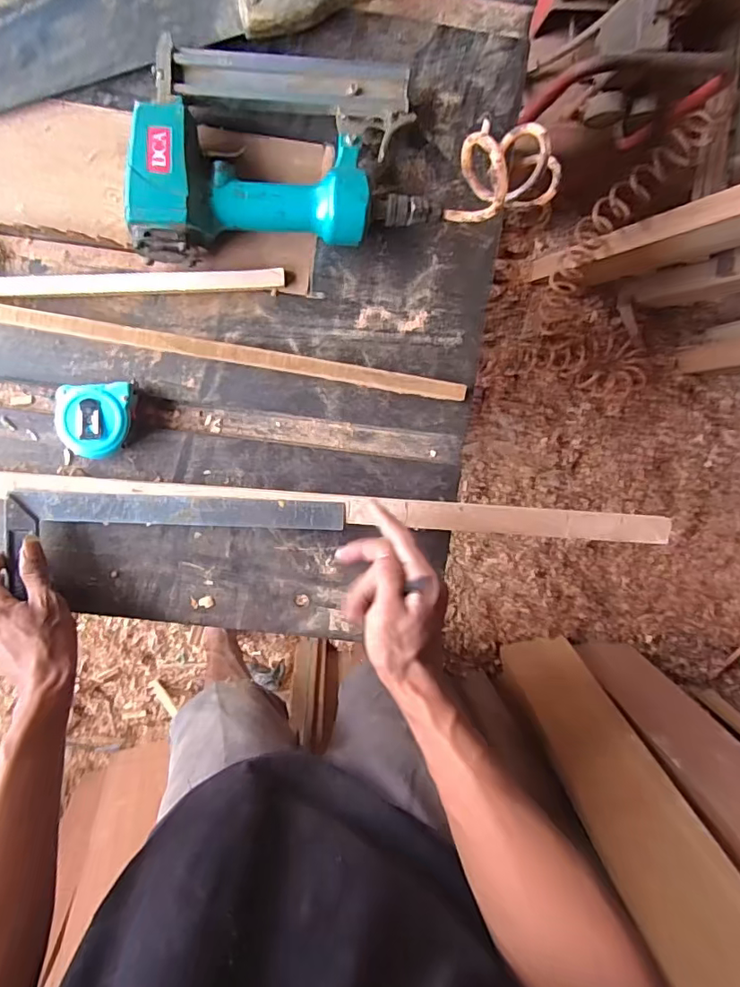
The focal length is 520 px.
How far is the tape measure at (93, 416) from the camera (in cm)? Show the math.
Edges: (53, 420), (131, 420)
Physical size ≈ 7.0 cm
Apparent size = 131 − 53 = 78 px
Depth = focal length × physical size ÷ apparent size = 520 × 7.0 ÷ 78 = 46.7 cm
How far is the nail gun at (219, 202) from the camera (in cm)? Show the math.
Edges: (123, 206), (433, 206)
Physical size ≈ 25.7 cm
Apparent size = 433 − 123 = 310 px
Depth = focal length × physical size ÷ apparent size = 520 × 25.7 ÷ 310 = 43.1 cm
